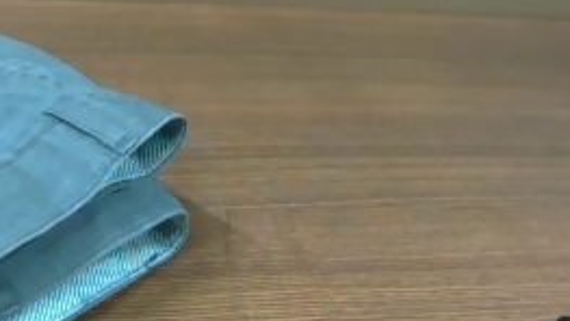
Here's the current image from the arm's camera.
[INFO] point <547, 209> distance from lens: 44.7 centimeters
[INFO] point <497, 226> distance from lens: 42.7 centimeters
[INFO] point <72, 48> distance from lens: 52.2 centimeters
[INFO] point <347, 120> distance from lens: 49.7 centimeters
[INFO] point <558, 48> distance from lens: 65.2 centimeters
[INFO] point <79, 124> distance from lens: 32.0 centimeters
